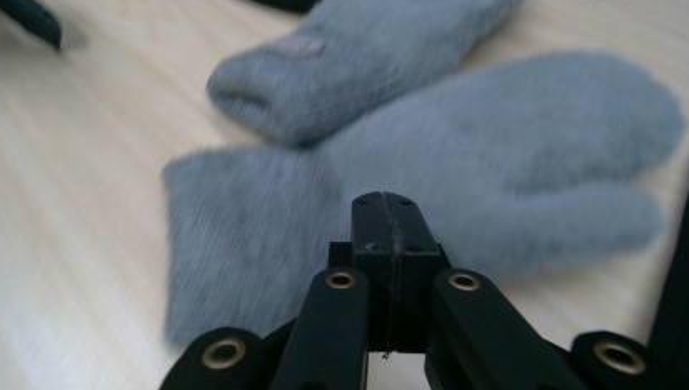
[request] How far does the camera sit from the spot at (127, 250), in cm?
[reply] 15.2 centimetres
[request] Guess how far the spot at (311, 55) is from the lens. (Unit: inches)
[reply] 7.1 inches
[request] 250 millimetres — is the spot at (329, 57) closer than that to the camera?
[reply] Yes
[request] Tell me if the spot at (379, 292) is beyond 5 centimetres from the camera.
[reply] Yes
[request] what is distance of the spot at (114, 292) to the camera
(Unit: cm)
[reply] 14.3 centimetres
